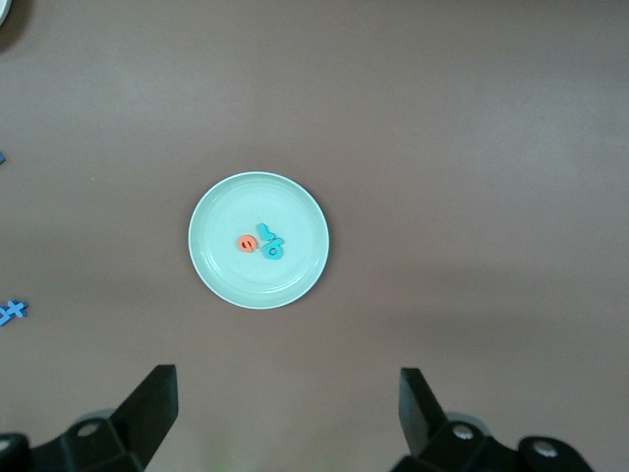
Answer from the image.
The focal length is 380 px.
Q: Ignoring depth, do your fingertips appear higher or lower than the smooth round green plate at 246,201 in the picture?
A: Lower.
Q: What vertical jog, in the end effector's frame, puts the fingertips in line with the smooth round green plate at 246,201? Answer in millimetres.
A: Up 67 mm.
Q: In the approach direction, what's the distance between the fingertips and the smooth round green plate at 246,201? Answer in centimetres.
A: ~39.2 cm.
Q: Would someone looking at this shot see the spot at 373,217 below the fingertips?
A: No.
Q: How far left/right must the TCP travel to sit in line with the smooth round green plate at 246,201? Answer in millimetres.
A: Left 87 mm.
